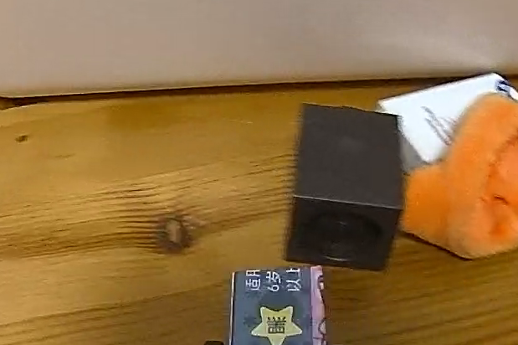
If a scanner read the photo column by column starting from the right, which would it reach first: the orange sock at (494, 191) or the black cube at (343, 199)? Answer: The orange sock
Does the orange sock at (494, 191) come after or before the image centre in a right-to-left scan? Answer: Before
